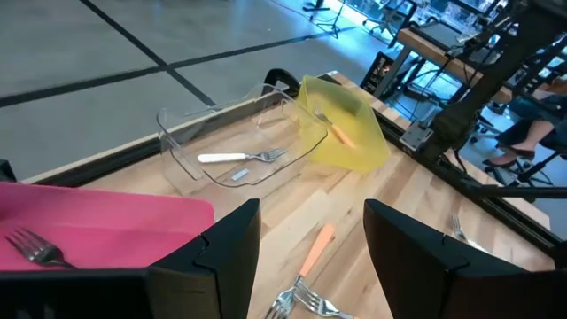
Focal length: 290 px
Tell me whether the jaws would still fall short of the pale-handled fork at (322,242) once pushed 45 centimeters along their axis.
no

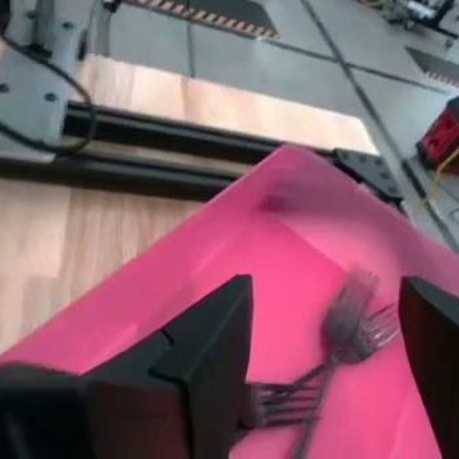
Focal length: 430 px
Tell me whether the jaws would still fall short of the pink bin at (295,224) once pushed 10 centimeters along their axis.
yes

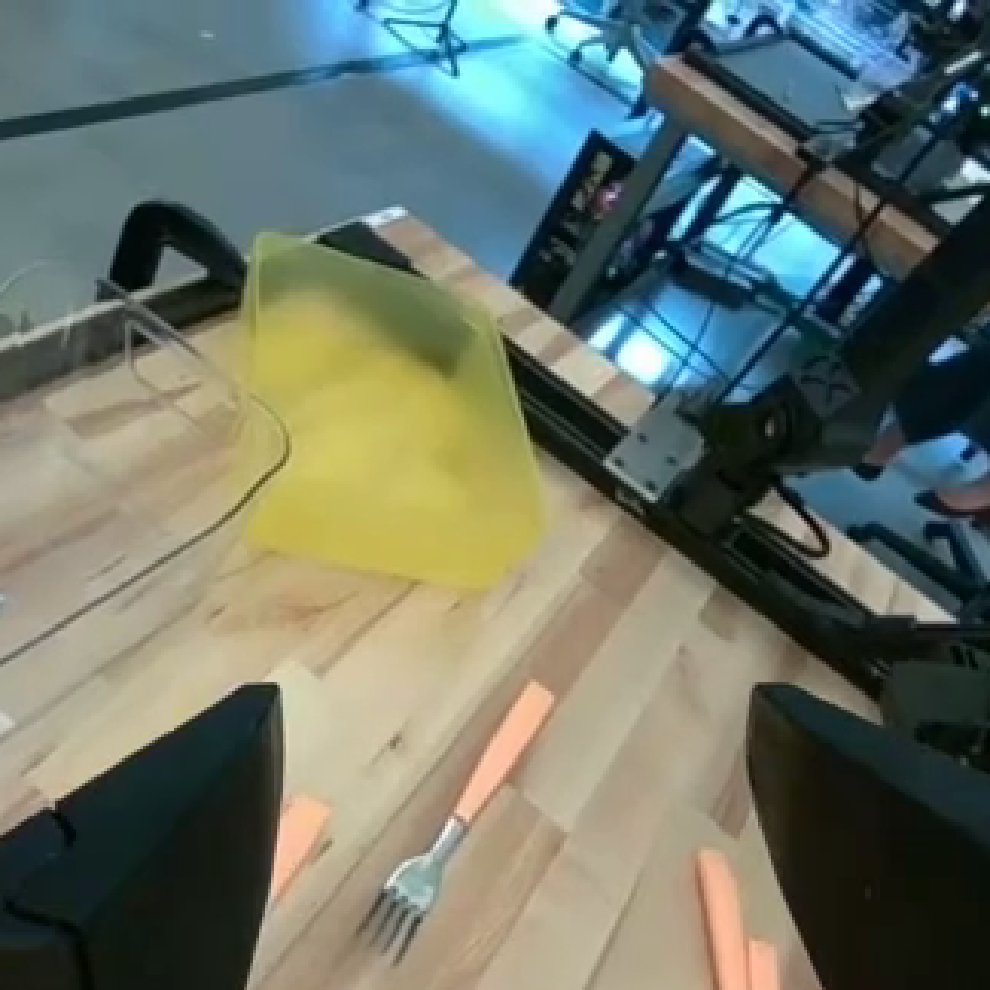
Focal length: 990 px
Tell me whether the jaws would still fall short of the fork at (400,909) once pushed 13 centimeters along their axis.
yes

